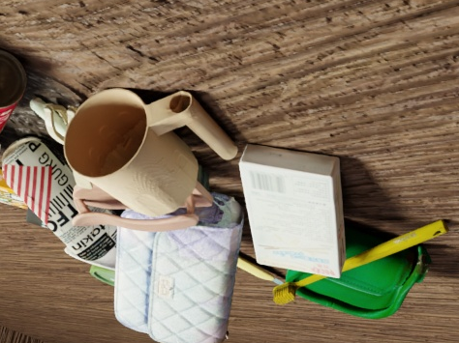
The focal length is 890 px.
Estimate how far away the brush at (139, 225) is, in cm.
89.1
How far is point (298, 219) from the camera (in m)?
0.815
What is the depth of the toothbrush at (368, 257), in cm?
87.6
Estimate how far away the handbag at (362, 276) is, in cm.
94.2
